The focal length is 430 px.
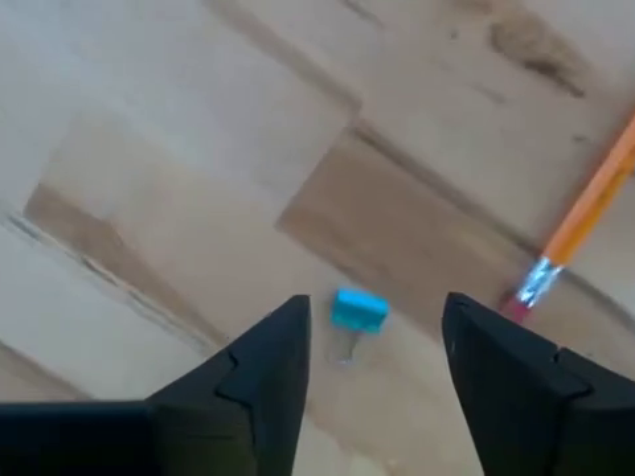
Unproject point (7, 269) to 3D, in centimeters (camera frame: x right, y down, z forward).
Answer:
(-9.9, 1.0, 14.2)

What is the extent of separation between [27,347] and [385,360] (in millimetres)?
121

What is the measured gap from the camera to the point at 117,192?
133mm

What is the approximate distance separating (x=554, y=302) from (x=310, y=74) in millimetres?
103

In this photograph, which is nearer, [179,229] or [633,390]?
[633,390]

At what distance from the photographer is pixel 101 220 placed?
0.14m

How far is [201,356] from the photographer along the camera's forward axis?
0.481 feet

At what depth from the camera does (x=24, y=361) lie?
0.15 m

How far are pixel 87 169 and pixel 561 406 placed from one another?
0.437 feet

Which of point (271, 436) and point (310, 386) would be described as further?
point (310, 386)

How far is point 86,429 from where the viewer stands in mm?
35

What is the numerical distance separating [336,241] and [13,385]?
0.406 ft

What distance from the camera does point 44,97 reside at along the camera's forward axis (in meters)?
0.13

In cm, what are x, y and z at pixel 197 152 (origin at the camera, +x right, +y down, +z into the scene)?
(-3.5, -2.5, 12.8)

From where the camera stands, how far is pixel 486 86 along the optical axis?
0.384ft

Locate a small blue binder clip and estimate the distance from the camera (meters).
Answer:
[359, 314], 0.135 meters

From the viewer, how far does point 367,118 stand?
0.12 m
